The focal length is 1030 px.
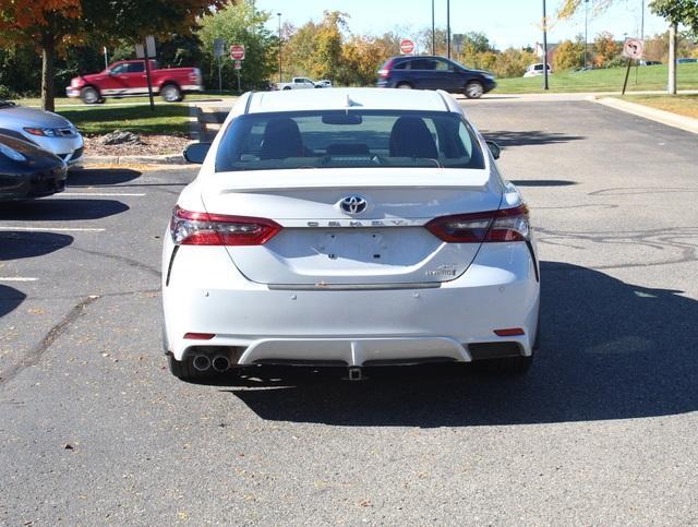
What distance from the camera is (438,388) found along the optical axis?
18.6ft

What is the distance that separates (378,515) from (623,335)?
316 cm

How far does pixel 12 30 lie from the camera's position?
21.1 metres

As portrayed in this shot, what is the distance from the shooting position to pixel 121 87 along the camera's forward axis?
4188 centimetres

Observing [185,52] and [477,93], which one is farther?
[185,52]

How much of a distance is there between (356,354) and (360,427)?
435 mm

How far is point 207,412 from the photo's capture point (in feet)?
17.5

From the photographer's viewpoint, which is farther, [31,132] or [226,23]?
[226,23]

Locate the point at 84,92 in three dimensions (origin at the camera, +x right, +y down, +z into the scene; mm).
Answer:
(-10730, -6947, 41719)

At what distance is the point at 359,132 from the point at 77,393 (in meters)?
2.32

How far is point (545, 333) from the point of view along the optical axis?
267 inches

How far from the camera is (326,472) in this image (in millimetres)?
4520

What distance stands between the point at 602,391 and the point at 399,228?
1575mm

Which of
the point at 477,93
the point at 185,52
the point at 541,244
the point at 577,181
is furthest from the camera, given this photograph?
the point at 185,52

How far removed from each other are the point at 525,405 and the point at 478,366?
0.45m

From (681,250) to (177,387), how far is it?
5656 mm

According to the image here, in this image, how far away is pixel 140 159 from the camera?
57.9ft

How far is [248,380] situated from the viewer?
584 cm

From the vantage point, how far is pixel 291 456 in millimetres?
4715

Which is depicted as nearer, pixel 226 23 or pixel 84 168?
pixel 84 168

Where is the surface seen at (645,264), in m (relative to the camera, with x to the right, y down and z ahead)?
(2.58, 0.01, 8.97)

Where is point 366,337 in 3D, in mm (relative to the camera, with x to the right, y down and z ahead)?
(85, 350, 4852)

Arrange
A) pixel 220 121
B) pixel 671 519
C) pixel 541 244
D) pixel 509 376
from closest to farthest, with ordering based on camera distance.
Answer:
pixel 671 519, pixel 509 376, pixel 541 244, pixel 220 121
